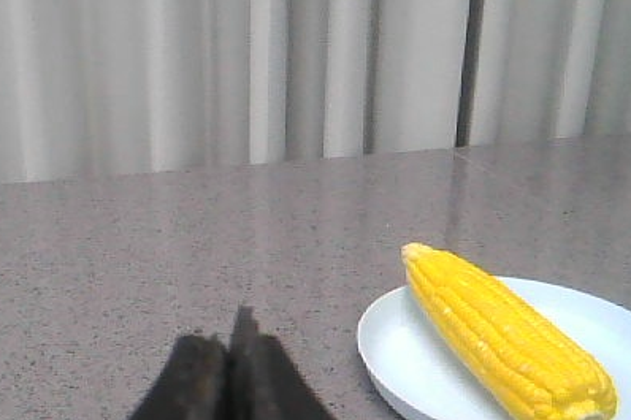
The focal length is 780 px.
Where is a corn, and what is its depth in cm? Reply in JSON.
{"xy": [544, 379], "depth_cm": 38.8}
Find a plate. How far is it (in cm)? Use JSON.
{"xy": [414, 368], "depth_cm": 46.1}
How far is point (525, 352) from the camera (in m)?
0.41
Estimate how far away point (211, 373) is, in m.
0.10
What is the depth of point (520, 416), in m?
0.39
